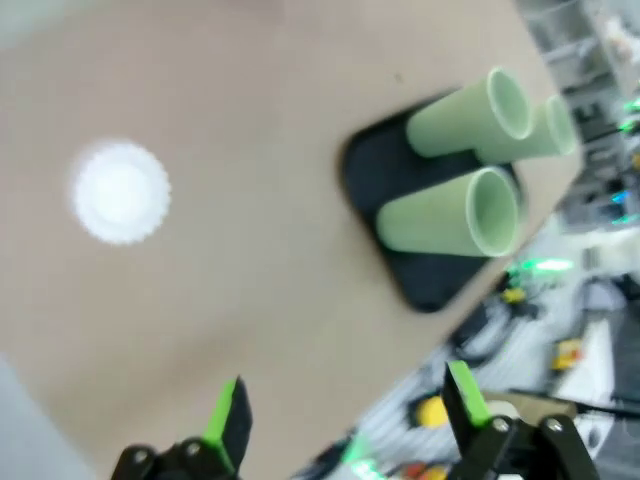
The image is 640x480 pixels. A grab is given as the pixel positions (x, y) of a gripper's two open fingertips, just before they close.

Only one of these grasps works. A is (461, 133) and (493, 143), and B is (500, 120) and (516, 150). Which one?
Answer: B

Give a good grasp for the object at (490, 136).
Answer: [[465, 82], [499, 149]]

